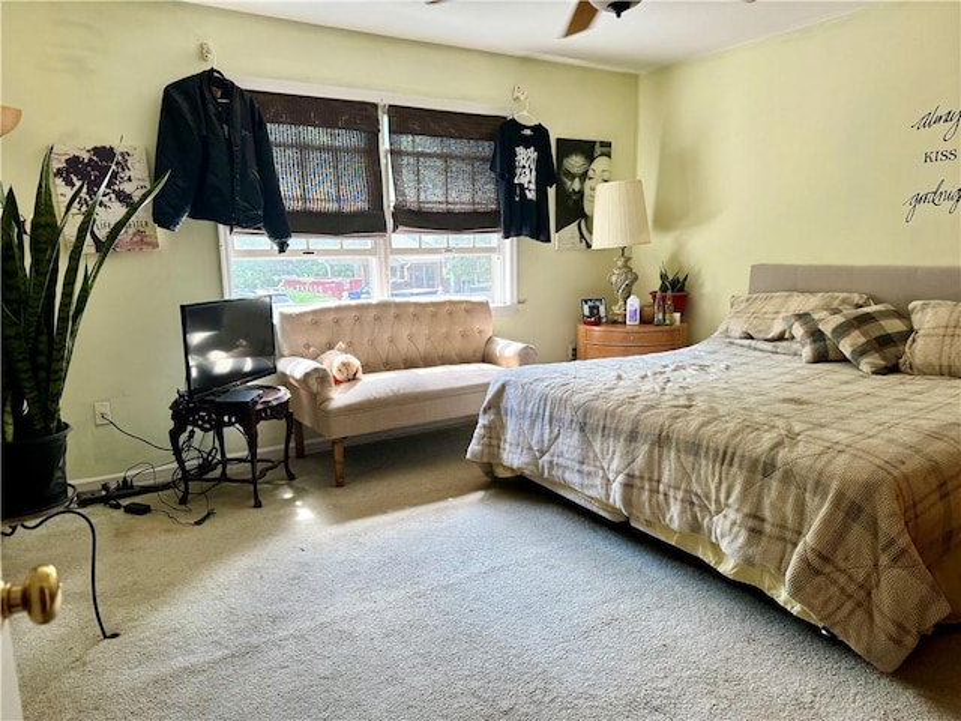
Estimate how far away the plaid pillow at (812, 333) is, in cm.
339.1
